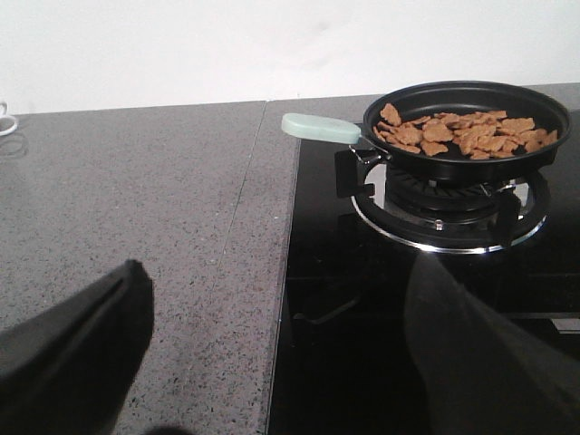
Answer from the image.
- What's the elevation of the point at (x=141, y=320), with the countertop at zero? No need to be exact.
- 190 millimetres
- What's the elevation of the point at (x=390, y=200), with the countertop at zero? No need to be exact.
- 16 millimetres
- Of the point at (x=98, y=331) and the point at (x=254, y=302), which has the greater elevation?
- The point at (x=98, y=331)
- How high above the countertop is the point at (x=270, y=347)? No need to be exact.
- 0 millimetres
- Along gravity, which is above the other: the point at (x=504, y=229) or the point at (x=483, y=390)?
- The point at (x=483, y=390)
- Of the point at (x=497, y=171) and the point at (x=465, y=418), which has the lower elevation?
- The point at (x=497, y=171)
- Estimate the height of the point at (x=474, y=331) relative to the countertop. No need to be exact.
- 193 millimetres
